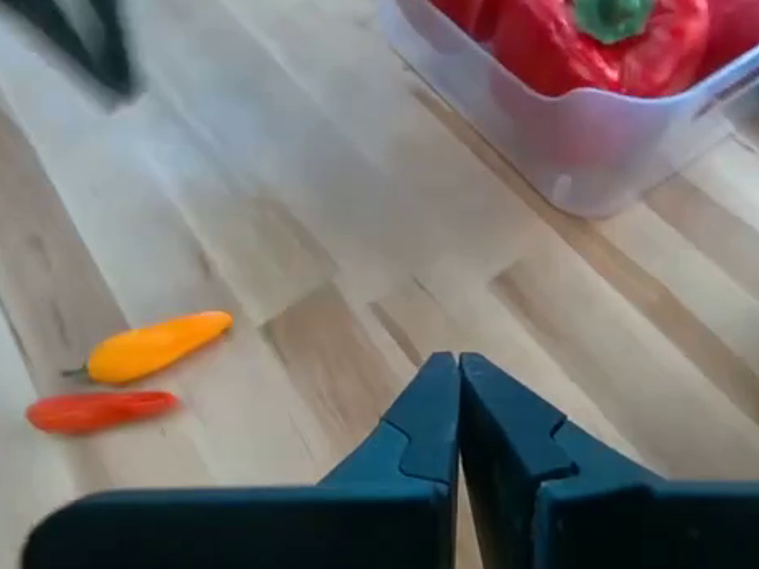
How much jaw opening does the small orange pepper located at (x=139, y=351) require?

Approximately 17mm.

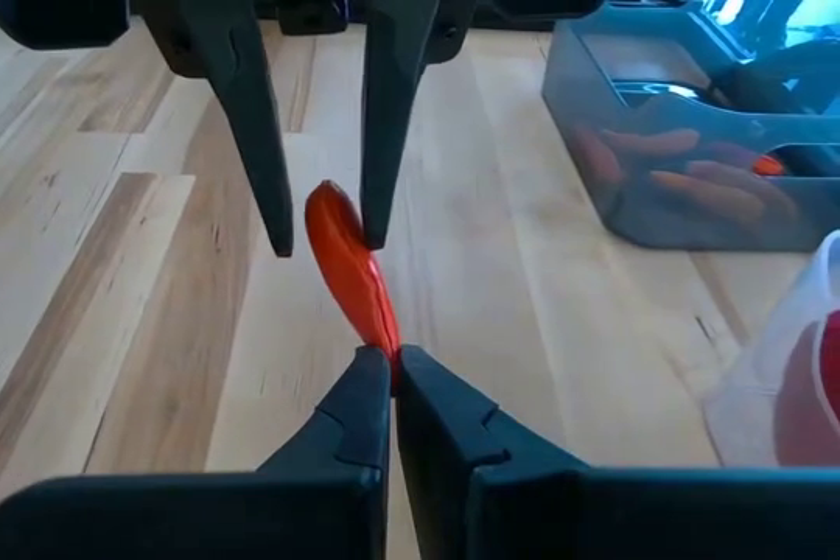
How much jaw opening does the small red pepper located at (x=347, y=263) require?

Approximately 12mm.

